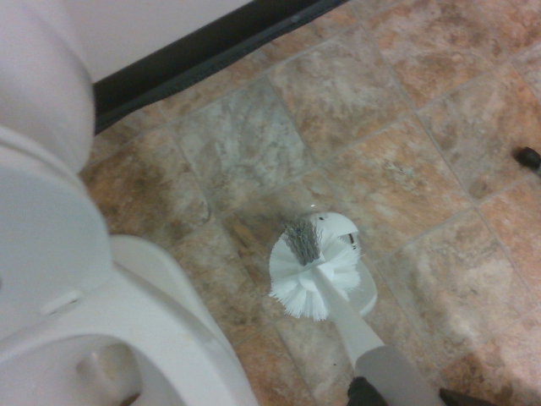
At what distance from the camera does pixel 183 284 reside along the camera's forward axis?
2.801 ft

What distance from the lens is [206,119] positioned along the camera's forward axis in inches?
36.18

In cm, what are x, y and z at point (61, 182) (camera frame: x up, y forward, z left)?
(0.9, 30.9, 12.6)

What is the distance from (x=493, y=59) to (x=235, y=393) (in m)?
0.756

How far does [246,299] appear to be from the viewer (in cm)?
86.1

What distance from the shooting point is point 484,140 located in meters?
0.903

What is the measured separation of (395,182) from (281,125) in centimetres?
22.2

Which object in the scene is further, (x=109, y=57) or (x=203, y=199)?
(x=203, y=199)

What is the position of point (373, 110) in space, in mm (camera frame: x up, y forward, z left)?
(155, 917, -181)

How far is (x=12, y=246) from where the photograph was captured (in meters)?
0.334

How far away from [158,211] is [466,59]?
0.613 m

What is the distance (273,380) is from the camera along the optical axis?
83.8cm

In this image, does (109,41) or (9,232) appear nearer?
(9,232)

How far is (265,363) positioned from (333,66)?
532 mm

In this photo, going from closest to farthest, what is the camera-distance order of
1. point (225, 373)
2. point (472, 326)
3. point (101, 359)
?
point (225, 373)
point (101, 359)
point (472, 326)

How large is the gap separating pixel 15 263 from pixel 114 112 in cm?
60.4

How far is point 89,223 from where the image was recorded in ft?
1.167

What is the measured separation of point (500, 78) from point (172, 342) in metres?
0.750

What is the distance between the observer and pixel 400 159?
0.899 meters

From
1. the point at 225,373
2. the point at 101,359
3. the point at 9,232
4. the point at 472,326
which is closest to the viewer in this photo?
the point at 9,232

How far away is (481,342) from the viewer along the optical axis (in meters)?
0.843

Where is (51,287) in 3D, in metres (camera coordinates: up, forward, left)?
(-0.072, 0.411, 0.174)

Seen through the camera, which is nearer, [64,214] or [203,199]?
[64,214]
